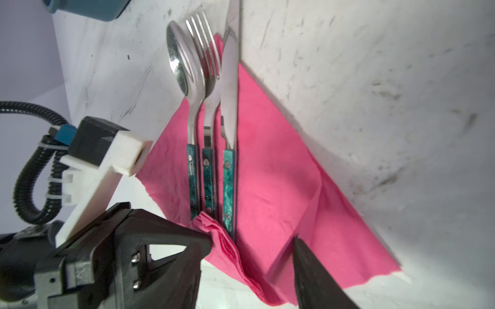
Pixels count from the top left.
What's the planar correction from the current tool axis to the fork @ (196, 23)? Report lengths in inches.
1.5 inches to the left; 4.4 inches up
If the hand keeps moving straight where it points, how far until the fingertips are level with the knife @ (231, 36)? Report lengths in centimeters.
Approx. 9.8 centimeters
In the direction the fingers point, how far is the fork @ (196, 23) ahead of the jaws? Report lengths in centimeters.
Approx. 12.0 centimeters
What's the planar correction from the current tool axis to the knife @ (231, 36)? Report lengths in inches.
0.3 inches to the left; 3.9 inches up
